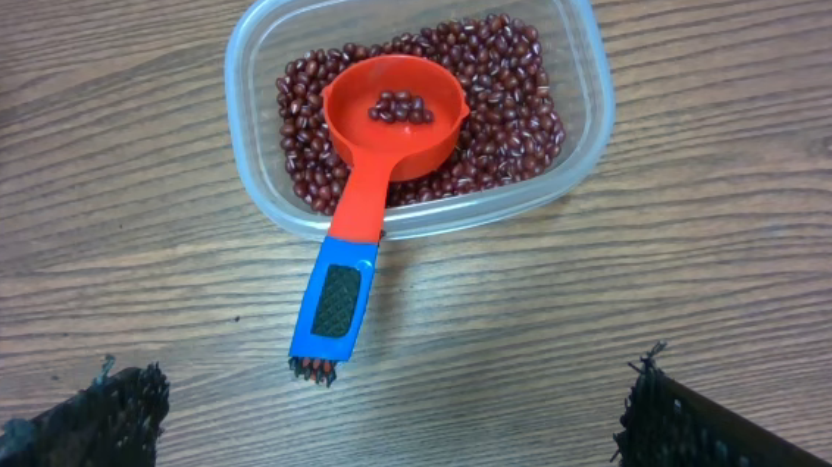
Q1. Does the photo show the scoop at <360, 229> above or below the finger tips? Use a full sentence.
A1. The scoop at <360, 229> appears above the finger tips in the photo.

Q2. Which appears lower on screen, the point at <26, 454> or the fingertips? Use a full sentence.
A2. In the camera image, the point at <26, 454> appears lower than the fingertips.

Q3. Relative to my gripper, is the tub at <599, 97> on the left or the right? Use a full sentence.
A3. In this image, the tub at <599, 97> sits on the gripper's right.

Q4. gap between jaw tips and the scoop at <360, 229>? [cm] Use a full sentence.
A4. The Euclidean distance from the gripper fingertips to the scoop at <360, 229> is 9.3 cm.

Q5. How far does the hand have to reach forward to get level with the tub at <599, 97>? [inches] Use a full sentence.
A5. The approach-axis offset between the TCP and the tub at <599, 97> is 4.9 in.

